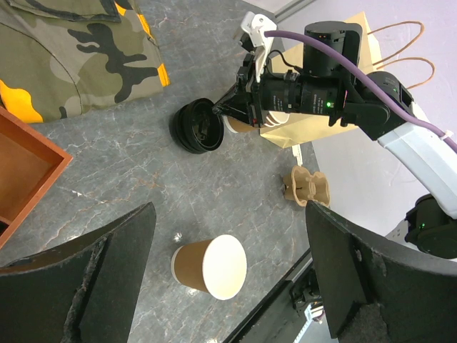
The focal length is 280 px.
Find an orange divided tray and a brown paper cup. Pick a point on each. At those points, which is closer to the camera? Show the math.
Orange divided tray: at (32, 161), depth: about 32.1 cm
Brown paper cup: at (211, 266), depth: about 37.8 cm
Compare the depths: 32.1 < 37.8
Closer to the camera: orange divided tray
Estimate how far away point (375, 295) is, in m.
0.08
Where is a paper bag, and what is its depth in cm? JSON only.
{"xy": [303, 128], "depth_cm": 65.1}
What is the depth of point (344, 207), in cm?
93.7
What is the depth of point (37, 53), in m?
0.32
